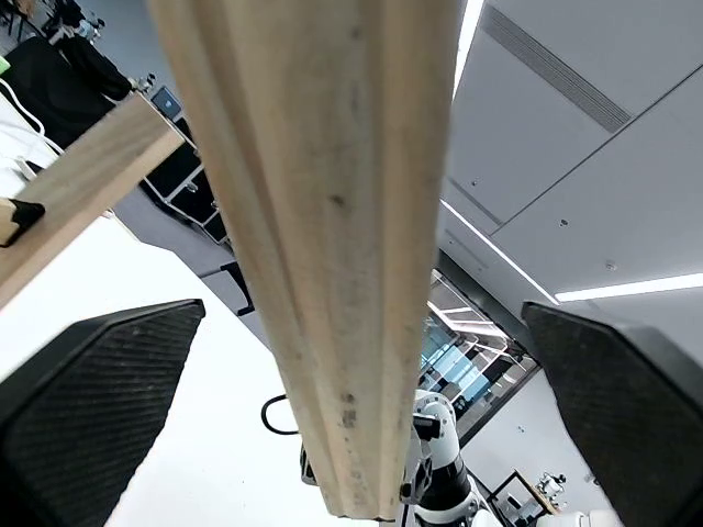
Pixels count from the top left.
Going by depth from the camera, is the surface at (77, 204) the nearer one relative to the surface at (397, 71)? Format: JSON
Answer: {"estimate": false}
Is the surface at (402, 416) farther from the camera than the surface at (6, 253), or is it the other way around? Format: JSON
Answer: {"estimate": "surface at (6, 253)"}
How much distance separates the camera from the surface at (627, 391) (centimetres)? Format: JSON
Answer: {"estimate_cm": 5.9}
